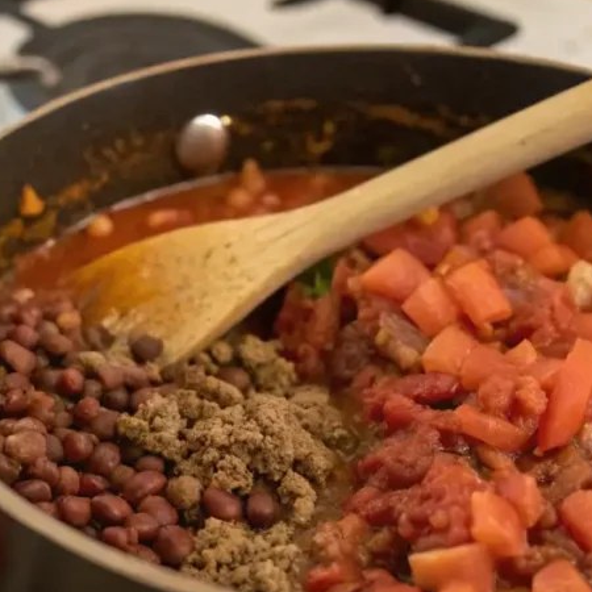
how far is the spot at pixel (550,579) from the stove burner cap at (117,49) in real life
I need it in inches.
approximately 13.2 inches
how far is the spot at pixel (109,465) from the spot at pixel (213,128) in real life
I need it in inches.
approximately 6.3 inches
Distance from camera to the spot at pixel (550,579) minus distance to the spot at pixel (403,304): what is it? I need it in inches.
approximately -4.3 inches
